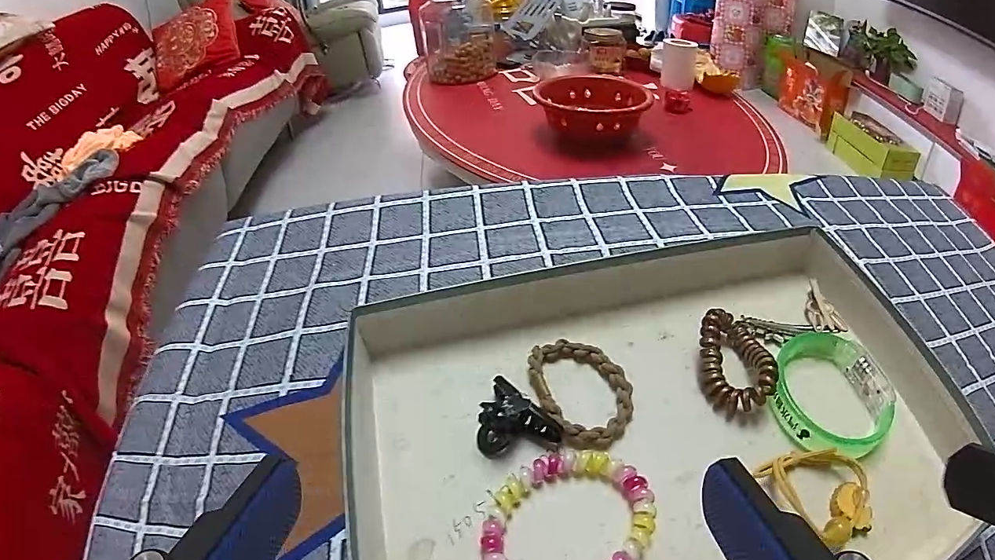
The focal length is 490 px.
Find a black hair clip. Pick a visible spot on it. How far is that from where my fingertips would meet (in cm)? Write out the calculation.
Where the fingertips would meet: pixel (500, 448), depth ≈ 13.1 cm
Black hair clip: pixel (508, 417), depth ≈ 20.3 cm
Forward = object depth - fingertip depth = 20.3 - 13.1 = 7.2 cm
Right of the fingertips ≈ 0.3 cm
Down from the fingertips ≈ 0.6 cm
Total distance = √(forward² + right² + down²) = √(7.2² + 0.3² + 0.6²) = 7.2 cm
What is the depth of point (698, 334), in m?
0.249
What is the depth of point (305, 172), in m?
1.657
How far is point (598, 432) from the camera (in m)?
0.205
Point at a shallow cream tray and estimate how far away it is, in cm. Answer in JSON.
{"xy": [359, 492], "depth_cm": 18.0}
